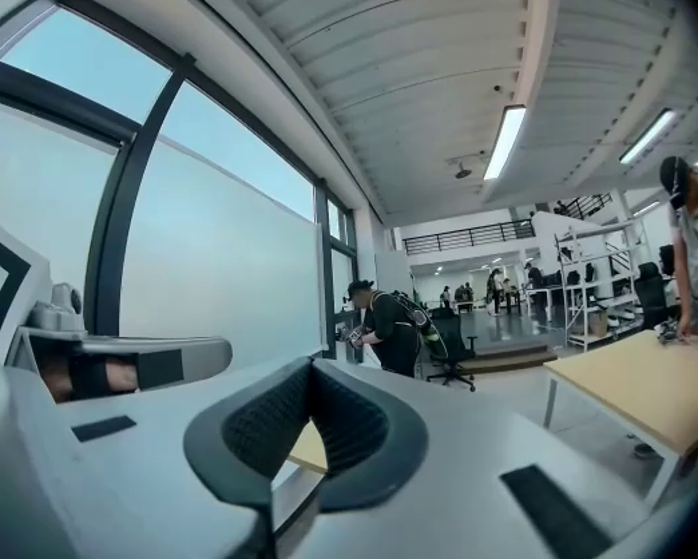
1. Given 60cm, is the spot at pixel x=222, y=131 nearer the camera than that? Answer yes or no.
No.
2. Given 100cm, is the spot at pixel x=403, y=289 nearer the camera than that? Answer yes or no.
No.
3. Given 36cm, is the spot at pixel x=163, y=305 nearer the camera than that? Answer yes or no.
No.
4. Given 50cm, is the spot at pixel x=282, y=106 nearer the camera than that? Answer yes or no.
No.
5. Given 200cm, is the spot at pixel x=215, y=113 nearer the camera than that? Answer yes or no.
Yes.
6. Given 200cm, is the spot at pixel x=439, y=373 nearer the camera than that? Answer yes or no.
No.
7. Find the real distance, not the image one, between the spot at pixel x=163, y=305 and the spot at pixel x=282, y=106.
147.0cm.
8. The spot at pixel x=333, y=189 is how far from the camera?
230.9cm.
